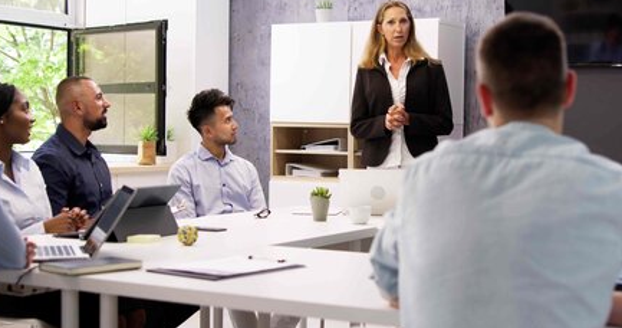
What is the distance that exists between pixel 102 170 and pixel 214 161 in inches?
21.0

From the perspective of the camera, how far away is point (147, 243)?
332 centimetres

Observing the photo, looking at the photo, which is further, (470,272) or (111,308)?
(111,308)

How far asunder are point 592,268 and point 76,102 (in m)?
3.02

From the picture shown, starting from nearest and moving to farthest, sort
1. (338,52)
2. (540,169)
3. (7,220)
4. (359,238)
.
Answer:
(540,169)
(7,220)
(359,238)
(338,52)

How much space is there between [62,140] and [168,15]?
3793 mm

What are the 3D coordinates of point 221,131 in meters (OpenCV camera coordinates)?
(-0.41, -0.15, 4.65)

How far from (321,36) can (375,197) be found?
333cm

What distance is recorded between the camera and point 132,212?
11.2ft

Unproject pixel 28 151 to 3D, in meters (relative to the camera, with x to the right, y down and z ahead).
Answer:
(-2.13, -0.09, 7.68)

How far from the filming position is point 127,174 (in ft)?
24.0

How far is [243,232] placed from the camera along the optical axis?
3.67 meters

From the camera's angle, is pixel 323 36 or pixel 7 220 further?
pixel 323 36

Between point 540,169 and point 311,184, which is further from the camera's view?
point 311,184

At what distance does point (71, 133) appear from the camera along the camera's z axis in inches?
170

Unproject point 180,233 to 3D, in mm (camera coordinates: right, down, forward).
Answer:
(-426, 227, 3306)

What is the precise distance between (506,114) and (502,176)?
140 millimetres

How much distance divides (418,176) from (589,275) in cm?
35

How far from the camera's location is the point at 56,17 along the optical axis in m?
8.17

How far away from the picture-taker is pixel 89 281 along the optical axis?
260 centimetres

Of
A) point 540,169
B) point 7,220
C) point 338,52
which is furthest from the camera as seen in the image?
point 338,52

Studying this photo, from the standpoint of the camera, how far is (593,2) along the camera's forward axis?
6.07 meters

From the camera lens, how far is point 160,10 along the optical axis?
7.96 metres
